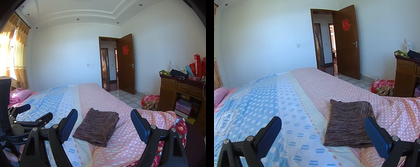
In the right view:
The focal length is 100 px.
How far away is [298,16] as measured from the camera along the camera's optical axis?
2091 mm

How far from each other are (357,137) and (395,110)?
0.851ft

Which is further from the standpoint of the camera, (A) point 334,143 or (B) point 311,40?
(B) point 311,40

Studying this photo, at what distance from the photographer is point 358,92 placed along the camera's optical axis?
624mm

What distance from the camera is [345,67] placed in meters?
2.807

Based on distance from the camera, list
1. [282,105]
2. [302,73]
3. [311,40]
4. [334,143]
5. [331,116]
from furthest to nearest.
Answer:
1. [311,40]
2. [302,73]
3. [282,105]
4. [331,116]
5. [334,143]

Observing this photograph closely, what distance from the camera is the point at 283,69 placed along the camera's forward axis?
234.1 cm

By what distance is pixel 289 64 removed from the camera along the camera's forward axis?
93.51 inches

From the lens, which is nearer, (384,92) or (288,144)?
(288,144)

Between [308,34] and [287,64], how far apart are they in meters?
0.930

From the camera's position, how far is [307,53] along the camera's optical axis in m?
2.479

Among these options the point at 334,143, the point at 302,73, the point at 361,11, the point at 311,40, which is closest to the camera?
the point at 334,143

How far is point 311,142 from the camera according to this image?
0.330 m

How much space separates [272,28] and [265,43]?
0.383 meters

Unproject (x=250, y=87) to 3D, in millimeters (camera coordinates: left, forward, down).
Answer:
(875, 1105, 38)

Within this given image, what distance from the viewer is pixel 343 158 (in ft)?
0.829

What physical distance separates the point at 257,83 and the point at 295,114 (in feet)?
3.333

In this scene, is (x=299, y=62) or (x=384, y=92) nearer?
(x=384, y=92)

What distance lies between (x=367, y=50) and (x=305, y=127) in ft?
7.341

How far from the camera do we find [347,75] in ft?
9.198

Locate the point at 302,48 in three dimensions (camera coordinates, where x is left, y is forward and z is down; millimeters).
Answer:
(377, 2395, -887)

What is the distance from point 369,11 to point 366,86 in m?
1.716

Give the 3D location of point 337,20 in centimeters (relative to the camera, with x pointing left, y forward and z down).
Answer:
(-58.2, 244.7, -186.4)
